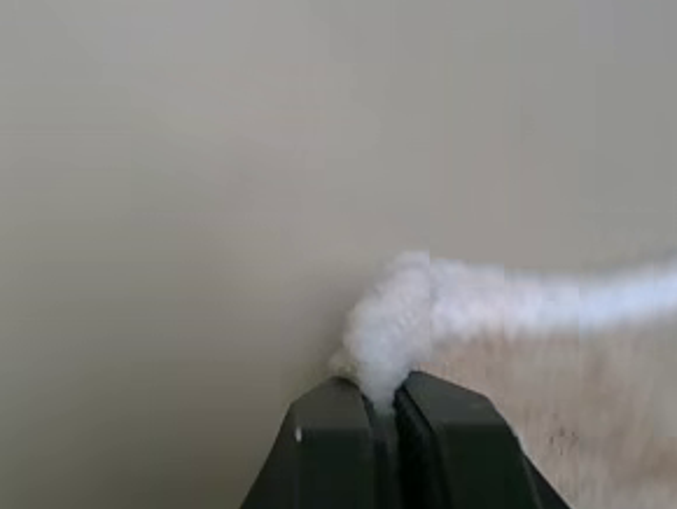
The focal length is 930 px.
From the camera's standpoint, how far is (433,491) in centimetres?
6.9

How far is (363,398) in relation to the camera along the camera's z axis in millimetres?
88

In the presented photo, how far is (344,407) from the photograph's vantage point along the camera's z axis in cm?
8.2

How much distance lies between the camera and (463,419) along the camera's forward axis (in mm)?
77

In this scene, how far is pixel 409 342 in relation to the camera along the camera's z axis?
0.109 m

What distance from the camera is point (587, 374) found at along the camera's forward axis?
0.115 meters

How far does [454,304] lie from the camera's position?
0.384ft

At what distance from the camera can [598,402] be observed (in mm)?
112

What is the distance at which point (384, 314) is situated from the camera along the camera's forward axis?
112 millimetres
